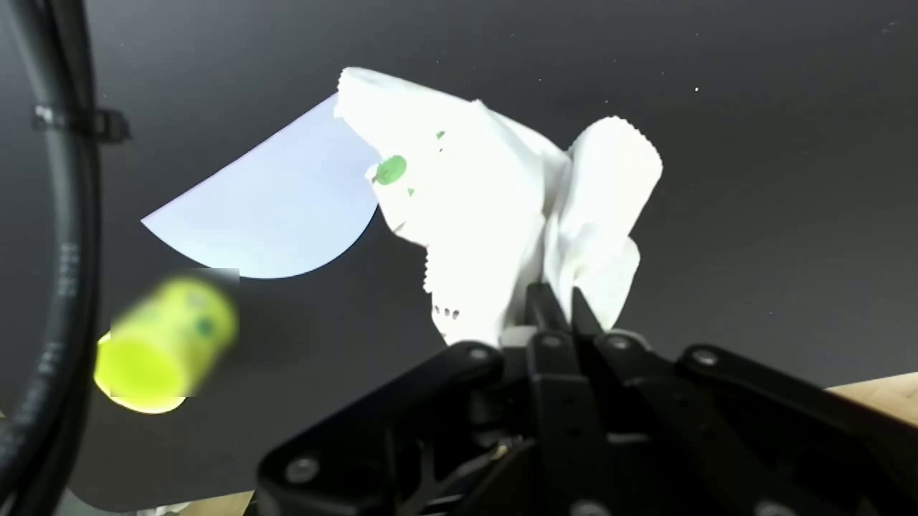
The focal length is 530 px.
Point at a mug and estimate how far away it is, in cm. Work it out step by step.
Location: (164, 342)
Endpoints: (127, 311), (205, 378)
Size in the image = √((205 − 127)² + (378 − 311)²) = 103 px
Physical size ≈ 9.1 cm
Depth = focal length × physical size ÷ size in the image = 530 × 9.1 ÷ 103 = 46.8 cm
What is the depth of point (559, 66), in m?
0.411
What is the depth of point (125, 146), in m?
0.464
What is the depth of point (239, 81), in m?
0.432
